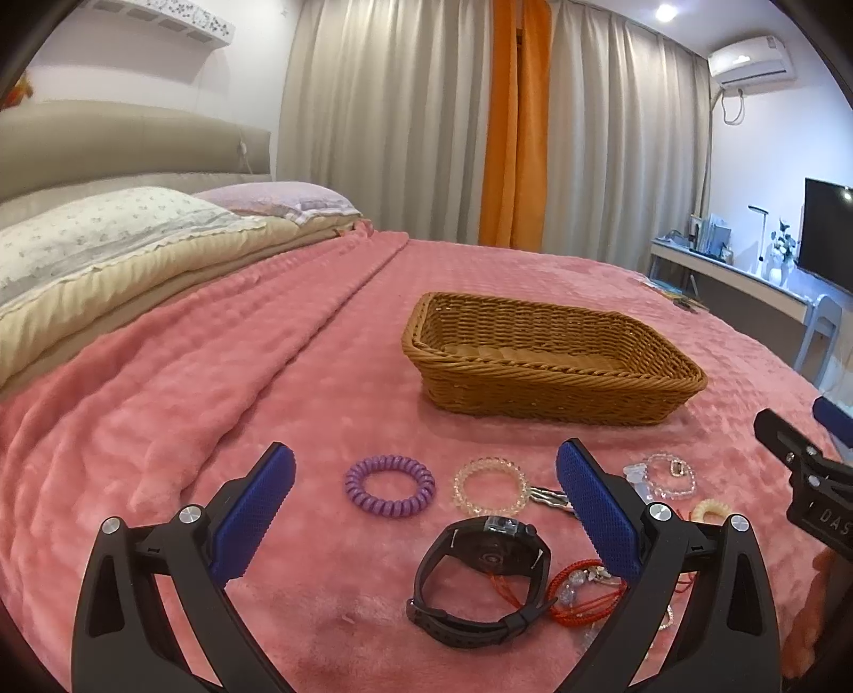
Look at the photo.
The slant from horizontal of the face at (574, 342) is 59°.
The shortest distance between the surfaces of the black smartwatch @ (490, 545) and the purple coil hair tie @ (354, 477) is 3.3 cm.
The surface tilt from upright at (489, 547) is 10°.
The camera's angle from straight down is 66°.
